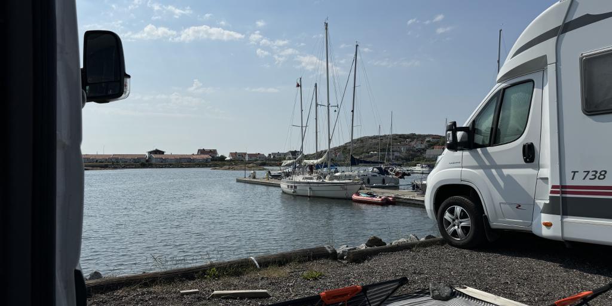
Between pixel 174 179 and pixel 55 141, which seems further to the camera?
pixel 174 179

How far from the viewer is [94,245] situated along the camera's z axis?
1820 centimetres

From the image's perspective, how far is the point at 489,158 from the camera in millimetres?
6840

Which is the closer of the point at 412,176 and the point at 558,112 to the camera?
the point at 558,112

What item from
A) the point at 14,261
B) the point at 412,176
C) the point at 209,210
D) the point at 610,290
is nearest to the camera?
the point at 14,261

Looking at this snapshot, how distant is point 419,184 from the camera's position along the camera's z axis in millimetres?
37875

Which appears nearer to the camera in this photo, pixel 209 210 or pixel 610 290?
pixel 610 290

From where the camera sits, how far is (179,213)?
29.5 meters

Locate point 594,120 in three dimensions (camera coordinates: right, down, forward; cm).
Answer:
(350, -40, 520)

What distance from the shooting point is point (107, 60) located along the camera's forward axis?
236 centimetres

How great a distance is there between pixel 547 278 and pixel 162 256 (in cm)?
1298

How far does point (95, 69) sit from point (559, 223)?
5.62m

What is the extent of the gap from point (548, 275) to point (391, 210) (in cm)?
2234

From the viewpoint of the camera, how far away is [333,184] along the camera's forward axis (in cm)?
3556

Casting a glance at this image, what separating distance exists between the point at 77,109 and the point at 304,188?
121 ft

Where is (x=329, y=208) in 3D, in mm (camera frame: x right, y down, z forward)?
(1637, 3975, 30469)

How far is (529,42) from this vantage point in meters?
6.13

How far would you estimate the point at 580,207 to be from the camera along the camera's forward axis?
5324mm

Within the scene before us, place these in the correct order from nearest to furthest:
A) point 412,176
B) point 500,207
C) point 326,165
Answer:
point 500,207 < point 326,165 < point 412,176

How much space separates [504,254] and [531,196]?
1.34 metres

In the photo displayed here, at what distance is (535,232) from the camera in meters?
5.98

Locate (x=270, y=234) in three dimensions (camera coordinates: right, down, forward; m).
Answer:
(-1.67, 3.82, 20.06)

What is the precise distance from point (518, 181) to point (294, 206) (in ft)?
89.5
